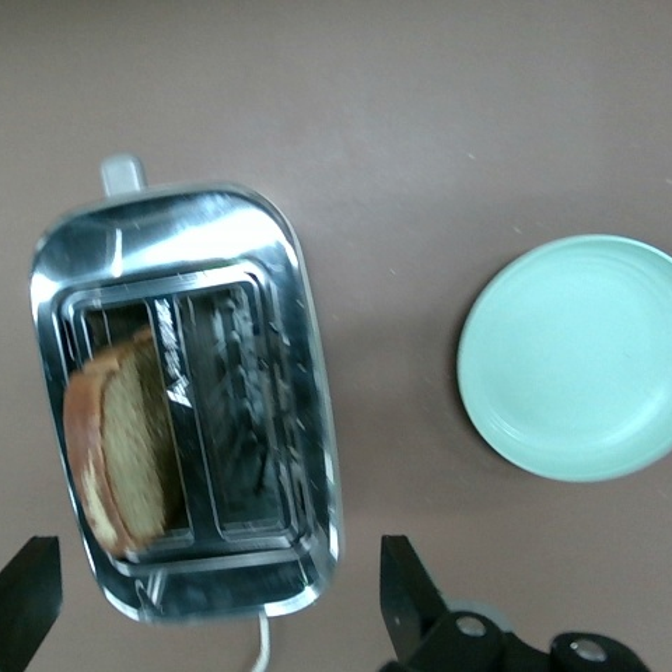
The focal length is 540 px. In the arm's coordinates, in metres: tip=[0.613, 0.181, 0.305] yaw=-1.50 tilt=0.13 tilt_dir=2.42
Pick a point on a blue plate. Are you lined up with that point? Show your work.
Blue plate: at (580, 350)
Spot straight below the gripper: (260, 411)
Gap right in the image ≈ 0.249 m
Gap up in the image ≈ -0.004 m
Image right, in the arm's axes = (cos(yaw), sin(yaw)) = (cos(-1.50), sin(-1.50)) = (0.071, -0.997)
Image up, in the arm's axes = (-sin(yaw), cos(yaw)) = (0.997, 0.071)
Move = gap right × image right + gap up × image up = 0.249 × (0.071, -0.997) + (-0.004) × (0.997, 0.071) = (0.014, -0.249) m
Goal = tip + move = (0.613, 0.181) + (0.014, -0.249) = (0.627, -0.068) m
Length of the move = √(0.014² + (-0.249)²) = 0.249 m
Lined up (within 0.02 m)? 0.249 ≥ 0.02, so no
